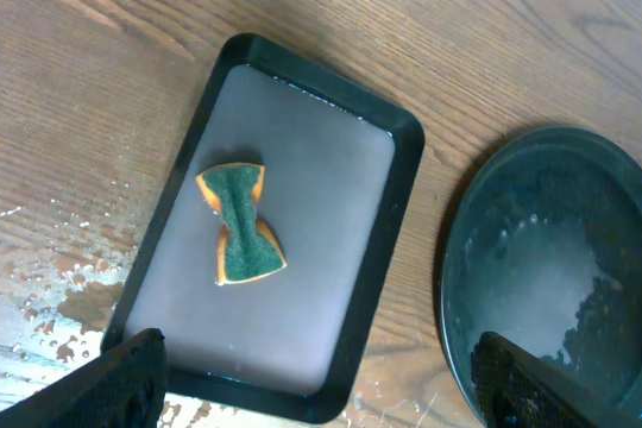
[request] Should you shift left or right to be lined up with the sponge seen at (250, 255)? Tell me briefly.
[reply] Going by the photo, left.
[request] What translation, sideways and vertical only, points the jaws at the small dark rectangular tray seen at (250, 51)? No need to be exact. Tell me briefly.
[reply] It needs 58 mm to the left and 53 mm up.
